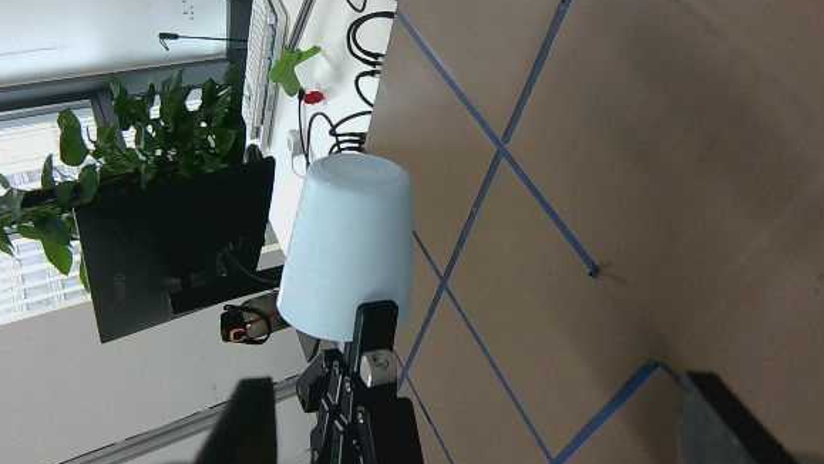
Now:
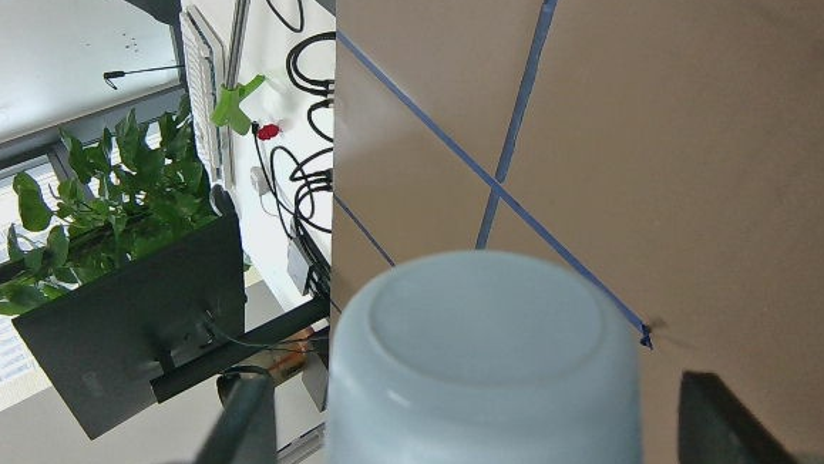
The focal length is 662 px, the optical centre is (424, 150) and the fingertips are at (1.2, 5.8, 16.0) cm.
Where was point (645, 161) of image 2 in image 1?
[613, 131]
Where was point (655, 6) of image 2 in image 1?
[636, 12]
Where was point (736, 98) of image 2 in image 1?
[681, 86]
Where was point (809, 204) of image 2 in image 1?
[718, 167]
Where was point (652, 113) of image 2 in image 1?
[624, 94]
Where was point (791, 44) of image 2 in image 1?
[721, 49]
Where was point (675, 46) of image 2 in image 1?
[646, 44]
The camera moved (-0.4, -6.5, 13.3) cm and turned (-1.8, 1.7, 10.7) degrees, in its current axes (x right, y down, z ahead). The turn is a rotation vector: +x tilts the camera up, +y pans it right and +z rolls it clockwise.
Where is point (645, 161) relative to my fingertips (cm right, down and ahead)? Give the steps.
Match in image 1: (613, 131)
Lens distortion: small
With the camera's turn undone = (613, 131) rotated by (1.8, -1.7, -10.7) degrees = (584, 78)
Disparity in y = 78 - 161 = -83 px
Pixels from centre = 78 - 150 = -72 px
Depth = (focal length × move down - pixels from centre × move ahead) / disparity = (662 × (-6.5) - (-72) × 13.3) / (-83) = (-4303 - (-957.6)) / (-83) = -3345.4 / (-83) = 40.3 cm
Right of the camera = (x - centre x) × depth / focal length = (645 - 424) × 40.3 / 662 = 13.5 cm
Down from the camera = (y - centre y) × depth / focal length = (161 - 150) × 40.3 / 662 = 0.7 cm
Offset = (right, down, depth) - fingertips = (13.5, 0.7, 40.3) - (1.2, 5.8, 16.0) = (12.3, -5.1, 24.3) cm
Between the fingers? no
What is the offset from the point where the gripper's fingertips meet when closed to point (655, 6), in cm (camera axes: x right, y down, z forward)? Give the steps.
Match in image 1: (636, 12)
Lens distortion: small
With the camera's turn undone = (636, 12) rotated by (1.8, -1.7, -10.7) degrees = (585, -44)
Disparity in x = 585 - 655 = -70 px
Pixels from centre = 585 - 424 = 161 px
Depth = (focal length × move right - pixels from centre × move ahead) / disparity = (662 × (-0.4) - 161 × 13.3) / (-70) = (-264.8 - 2141.3) / (-70) = -2406.1 / (-70) = 34.4 cm
Right of the camera = (x - centre x) × depth / focal length = (655 - 424) × 34.4 / 662 = 12.0 cm
Down from the camera = (y - centre y) × depth / focal length = (6 - 150) × 34.4 / 662 = -7.5 cm
Offset = (right, down, depth) - fingertips = (12.0, -7.5, 34.4) - (1.2, 5.8, 16.0) = (10.8, -13.3, 18.4) cm
Between the fingers? no
